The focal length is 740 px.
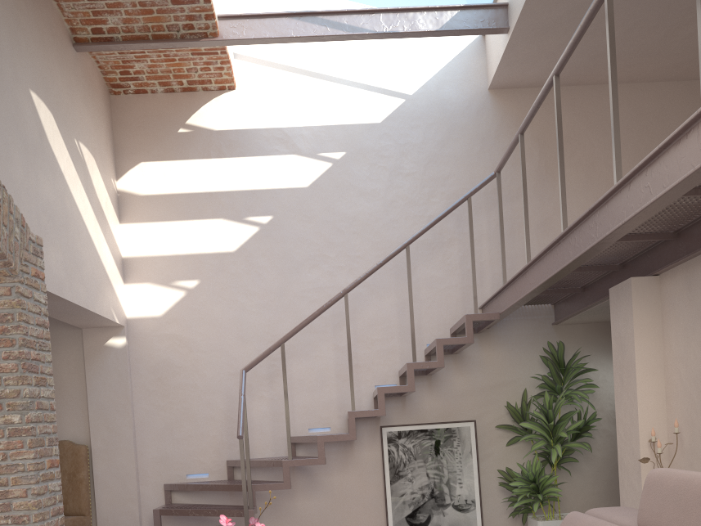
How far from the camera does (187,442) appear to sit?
22.3 ft

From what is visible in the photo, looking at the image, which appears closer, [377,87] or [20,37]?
[20,37]

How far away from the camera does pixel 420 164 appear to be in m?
7.38

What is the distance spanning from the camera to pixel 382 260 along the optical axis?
6.24 metres

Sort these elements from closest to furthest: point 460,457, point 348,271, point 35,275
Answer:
point 35,275
point 460,457
point 348,271

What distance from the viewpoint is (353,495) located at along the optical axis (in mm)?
6704

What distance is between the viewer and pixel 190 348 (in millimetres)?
6993

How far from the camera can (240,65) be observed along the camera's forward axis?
7.56 meters

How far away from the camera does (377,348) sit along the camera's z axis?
7.01 meters

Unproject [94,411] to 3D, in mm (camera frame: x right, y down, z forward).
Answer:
(-2355, 1340, 6775)

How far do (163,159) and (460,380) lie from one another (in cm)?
344

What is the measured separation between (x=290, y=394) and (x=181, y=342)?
1.12 metres

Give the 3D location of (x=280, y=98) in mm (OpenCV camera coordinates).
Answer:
(-645, -1463, 7499)

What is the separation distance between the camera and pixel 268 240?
7.22 m

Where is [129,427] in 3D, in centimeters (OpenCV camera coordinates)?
(-204, 149, 674)

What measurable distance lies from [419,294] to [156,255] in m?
2.47

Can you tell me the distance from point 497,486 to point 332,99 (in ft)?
12.9

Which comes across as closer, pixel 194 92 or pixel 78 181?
pixel 78 181

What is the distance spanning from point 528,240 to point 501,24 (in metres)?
2.13

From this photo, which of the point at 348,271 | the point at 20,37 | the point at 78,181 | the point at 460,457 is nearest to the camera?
the point at 20,37

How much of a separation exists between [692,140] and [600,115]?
4.79m

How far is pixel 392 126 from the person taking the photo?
746 centimetres

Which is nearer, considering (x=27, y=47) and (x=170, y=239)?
(x=27, y=47)
